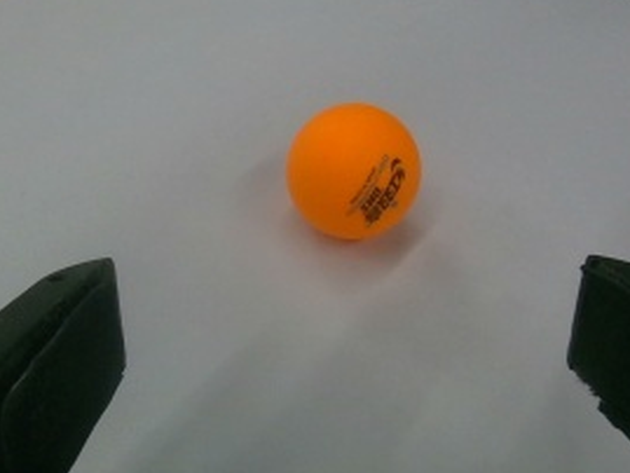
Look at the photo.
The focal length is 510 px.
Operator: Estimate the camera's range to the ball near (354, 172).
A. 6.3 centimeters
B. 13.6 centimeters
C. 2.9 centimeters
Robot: B. 13.6 centimeters
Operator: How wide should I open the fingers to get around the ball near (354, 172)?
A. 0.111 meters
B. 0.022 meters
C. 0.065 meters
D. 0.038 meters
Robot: D. 0.038 meters
